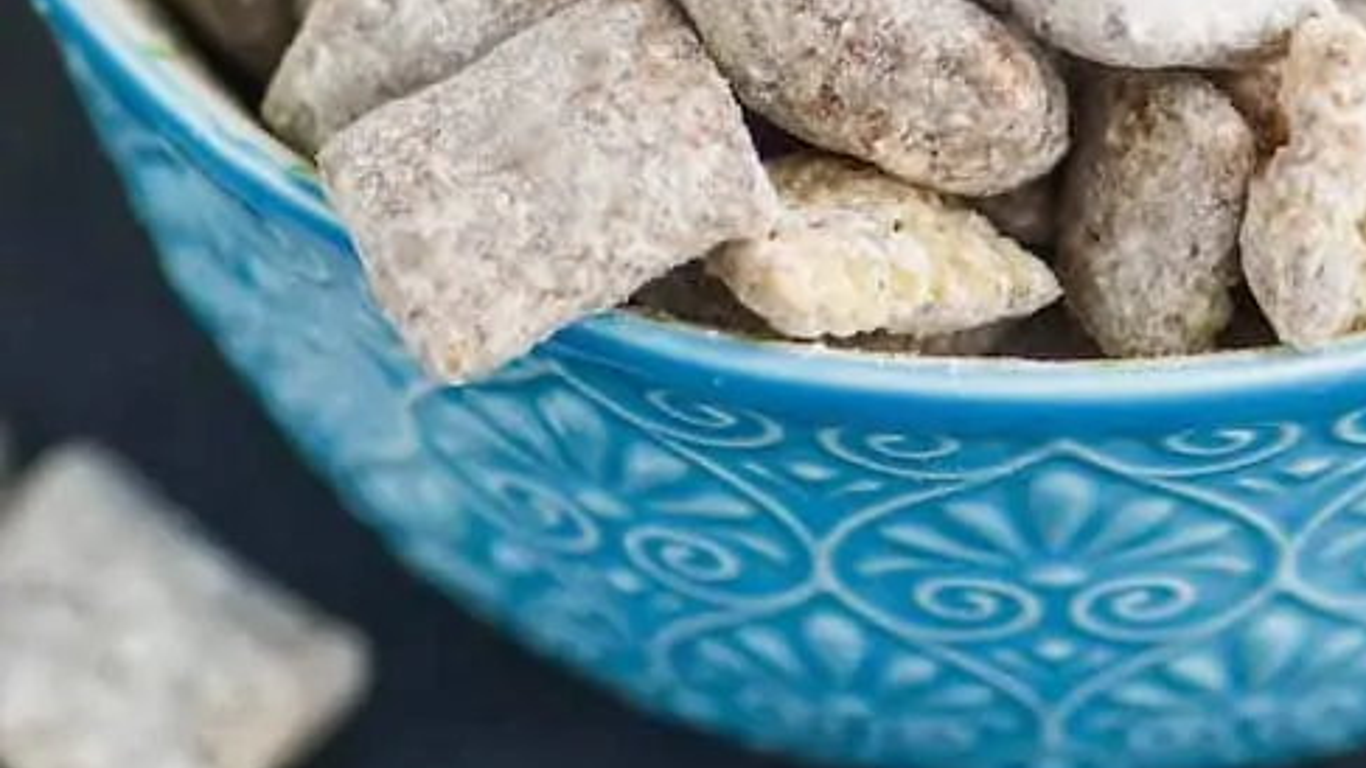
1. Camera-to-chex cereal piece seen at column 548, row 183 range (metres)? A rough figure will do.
0.29 meters.
